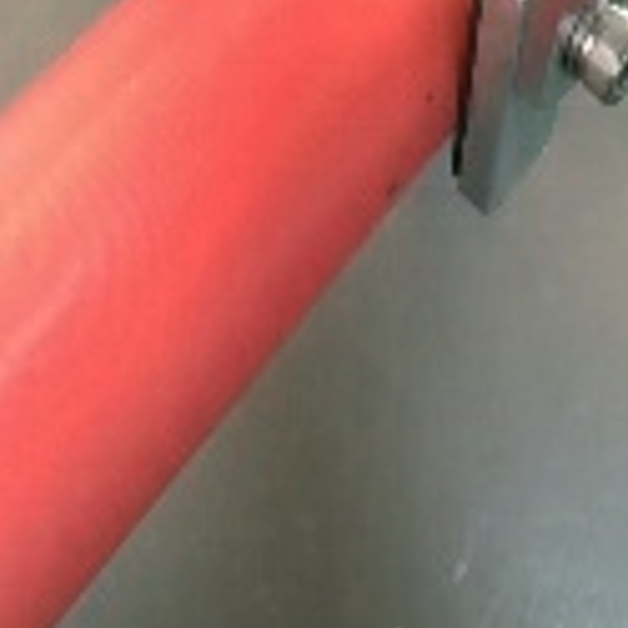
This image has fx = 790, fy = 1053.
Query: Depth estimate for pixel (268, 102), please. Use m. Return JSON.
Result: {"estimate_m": 0.112}
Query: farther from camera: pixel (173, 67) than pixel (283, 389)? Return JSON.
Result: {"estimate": false}
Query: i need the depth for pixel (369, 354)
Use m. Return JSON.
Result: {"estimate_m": 0.249}
